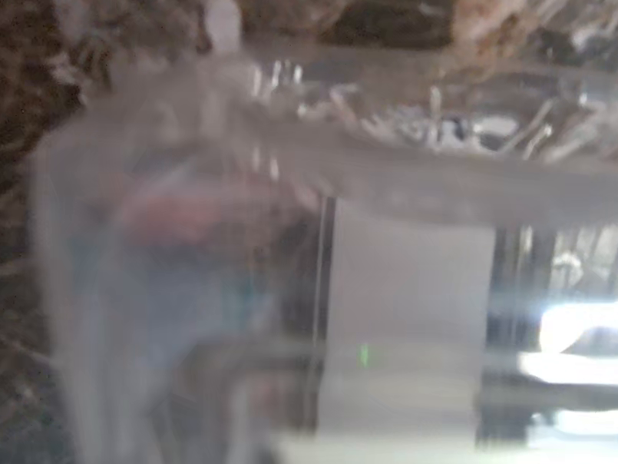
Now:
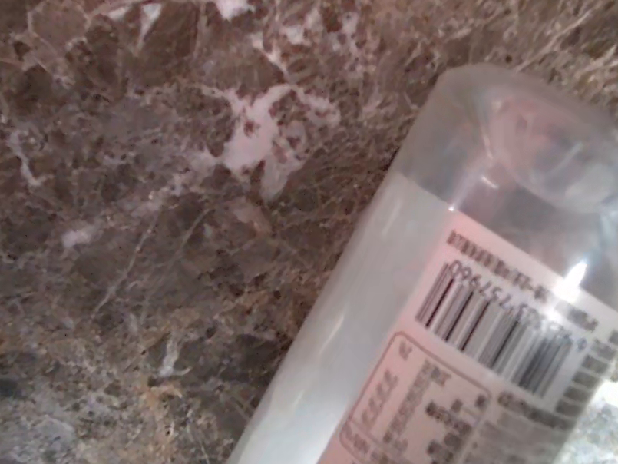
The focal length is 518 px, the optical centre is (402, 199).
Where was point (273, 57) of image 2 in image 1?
out of view
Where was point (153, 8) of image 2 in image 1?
out of view
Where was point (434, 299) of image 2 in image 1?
out of view
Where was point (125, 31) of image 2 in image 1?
out of view
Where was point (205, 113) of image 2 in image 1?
out of view
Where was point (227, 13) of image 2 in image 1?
out of view
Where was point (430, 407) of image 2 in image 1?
out of view
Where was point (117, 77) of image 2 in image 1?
out of view
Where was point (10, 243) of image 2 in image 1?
out of view
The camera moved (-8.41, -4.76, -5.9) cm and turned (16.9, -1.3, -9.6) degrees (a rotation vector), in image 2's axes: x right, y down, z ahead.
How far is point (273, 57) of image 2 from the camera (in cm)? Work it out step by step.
Same point in image 1: out of view, so can't triangulate
Depth by eye: about 14.2 cm
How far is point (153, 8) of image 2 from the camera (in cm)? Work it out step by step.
Same point in image 1: out of view, so can't triangulate
Depth by eye: about 14.2 cm
